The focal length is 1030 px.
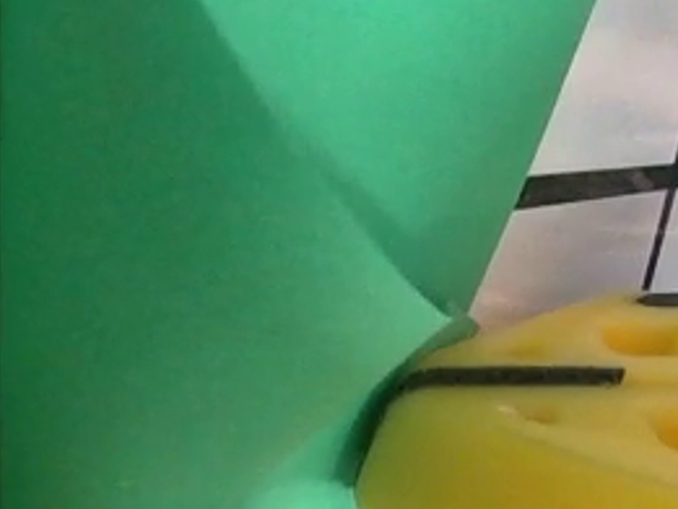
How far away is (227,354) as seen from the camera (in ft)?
0.266

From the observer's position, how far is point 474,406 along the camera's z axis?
97mm

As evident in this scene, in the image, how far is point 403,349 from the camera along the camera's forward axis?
0.101m

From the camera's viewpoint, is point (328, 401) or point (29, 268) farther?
point (328, 401)

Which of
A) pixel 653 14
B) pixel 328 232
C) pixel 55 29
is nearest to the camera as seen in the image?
pixel 55 29

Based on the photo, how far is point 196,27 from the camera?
69 millimetres

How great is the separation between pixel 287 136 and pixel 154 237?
14 mm

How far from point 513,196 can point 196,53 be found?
5.7cm

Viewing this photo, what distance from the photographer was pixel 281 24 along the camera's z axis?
78 mm

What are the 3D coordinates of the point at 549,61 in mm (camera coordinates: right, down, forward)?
(22, -21, 114)

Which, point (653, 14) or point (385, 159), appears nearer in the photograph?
point (385, 159)

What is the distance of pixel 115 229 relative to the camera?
0.068 m

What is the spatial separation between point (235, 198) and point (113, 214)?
1.1 centimetres

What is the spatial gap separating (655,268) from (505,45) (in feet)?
0.241

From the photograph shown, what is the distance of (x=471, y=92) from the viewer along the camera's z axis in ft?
0.336

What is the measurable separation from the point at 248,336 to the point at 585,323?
4.8cm

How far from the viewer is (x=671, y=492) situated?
8.2cm

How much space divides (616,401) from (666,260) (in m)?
0.078

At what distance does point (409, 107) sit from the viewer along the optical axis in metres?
0.095

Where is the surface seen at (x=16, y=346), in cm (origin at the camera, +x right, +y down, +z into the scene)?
(-2.1, 0.6, 6.5)

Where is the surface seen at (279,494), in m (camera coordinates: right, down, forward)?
(-0.006, 0.022, 0.094)

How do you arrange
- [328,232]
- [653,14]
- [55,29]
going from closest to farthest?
1. [55,29]
2. [328,232]
3. [653,14]

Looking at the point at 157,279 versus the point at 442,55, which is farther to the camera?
the point at 442,55
